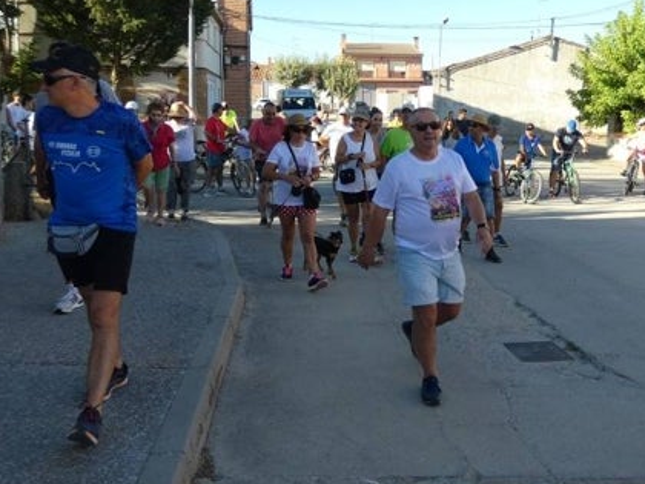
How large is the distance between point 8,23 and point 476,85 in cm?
2325

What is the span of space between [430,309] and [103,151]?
84.4 inches

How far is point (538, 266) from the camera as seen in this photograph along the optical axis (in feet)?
28.9

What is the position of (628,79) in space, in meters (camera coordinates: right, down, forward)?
(11.24, -5.96, 27.19)

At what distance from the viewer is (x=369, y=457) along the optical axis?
4.00 metres

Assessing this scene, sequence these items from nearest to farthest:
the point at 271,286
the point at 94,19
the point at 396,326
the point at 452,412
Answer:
the point at 452,412
the point at 396,326
the point at 271,286
the point at 94,19

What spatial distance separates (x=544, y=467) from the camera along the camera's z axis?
3.85 metres

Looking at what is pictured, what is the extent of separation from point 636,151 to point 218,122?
351 inches

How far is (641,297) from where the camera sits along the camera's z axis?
7364mm

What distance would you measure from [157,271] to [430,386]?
3.71 m

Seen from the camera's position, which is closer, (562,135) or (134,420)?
(134,420)

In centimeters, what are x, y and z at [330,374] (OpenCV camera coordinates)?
(6, 89, 526)

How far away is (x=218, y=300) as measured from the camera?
646 cm

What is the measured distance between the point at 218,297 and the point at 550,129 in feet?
122

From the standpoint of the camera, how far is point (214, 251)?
8815 millimetres

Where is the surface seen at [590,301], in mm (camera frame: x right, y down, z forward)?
(2530, 562, 7180)

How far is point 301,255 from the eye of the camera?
31.0 feet

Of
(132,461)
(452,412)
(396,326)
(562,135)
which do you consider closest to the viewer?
(132,461)

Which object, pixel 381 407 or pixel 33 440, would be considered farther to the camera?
pixel 381 407

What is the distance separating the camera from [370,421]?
4447mm

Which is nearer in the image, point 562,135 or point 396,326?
point 396,326

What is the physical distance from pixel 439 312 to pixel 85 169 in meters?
2.34

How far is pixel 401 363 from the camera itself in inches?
215
